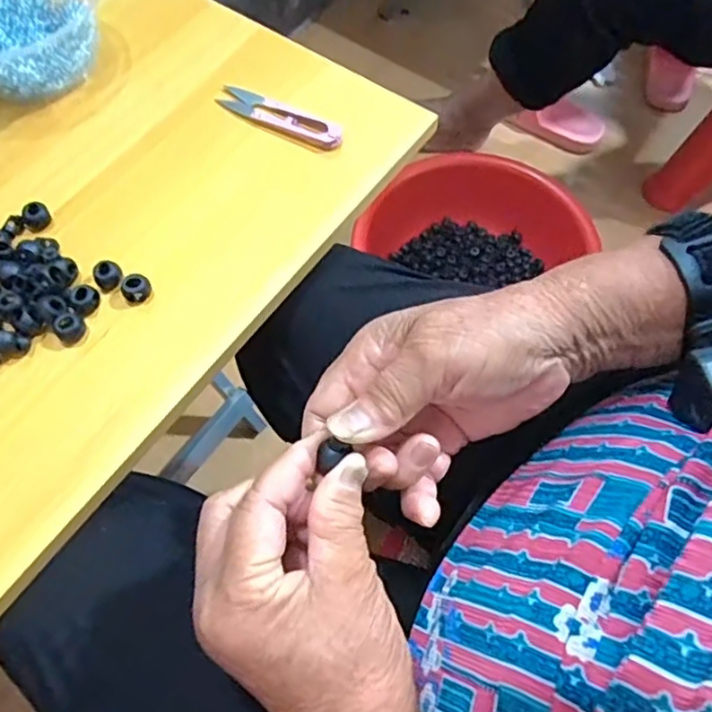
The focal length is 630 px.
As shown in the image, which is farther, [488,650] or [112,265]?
[112,265]

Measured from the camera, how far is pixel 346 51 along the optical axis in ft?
3.92

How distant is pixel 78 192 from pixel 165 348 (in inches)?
5.31

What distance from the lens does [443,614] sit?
0.28 meters

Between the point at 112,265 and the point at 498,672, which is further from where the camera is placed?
the point at 112,265

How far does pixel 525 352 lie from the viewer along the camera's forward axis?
10.48 inches

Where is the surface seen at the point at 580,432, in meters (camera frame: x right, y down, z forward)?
(0.110, 0.037, 0.307)

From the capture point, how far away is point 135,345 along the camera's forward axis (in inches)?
15.49

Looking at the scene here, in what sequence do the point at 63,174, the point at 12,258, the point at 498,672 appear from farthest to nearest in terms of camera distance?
1. the point at 63,174
2. the point at 12,258
3. the point at 498,672

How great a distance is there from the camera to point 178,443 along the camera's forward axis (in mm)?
865

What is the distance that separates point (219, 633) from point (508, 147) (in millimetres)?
1067

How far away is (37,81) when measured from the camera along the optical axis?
1.485 ft

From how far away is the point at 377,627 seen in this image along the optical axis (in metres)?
0.24

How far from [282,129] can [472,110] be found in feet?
2.19

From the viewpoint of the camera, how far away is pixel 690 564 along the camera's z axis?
18.1 cm

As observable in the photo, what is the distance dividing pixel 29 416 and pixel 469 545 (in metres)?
0.26

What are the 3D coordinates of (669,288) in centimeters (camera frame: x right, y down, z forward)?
(13.3, -2.9, 26.8)

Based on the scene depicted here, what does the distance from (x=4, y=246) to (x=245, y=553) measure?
282 mm

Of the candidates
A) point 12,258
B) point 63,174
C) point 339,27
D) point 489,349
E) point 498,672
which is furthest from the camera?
point 339,27

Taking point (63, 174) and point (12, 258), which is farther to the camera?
point (63, 174)

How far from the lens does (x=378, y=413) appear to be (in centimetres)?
26.8

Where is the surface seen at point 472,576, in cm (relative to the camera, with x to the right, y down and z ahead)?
(5.1, 9.8, 27.9)

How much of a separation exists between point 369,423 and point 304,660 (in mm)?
94
